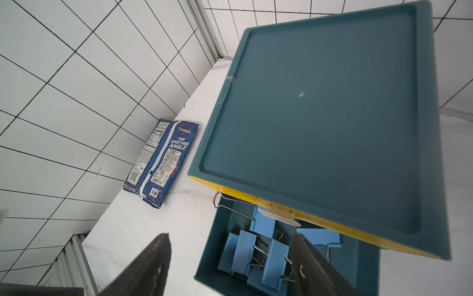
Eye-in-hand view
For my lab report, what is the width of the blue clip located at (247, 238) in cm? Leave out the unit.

2.5

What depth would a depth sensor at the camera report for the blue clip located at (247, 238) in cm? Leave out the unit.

24.4

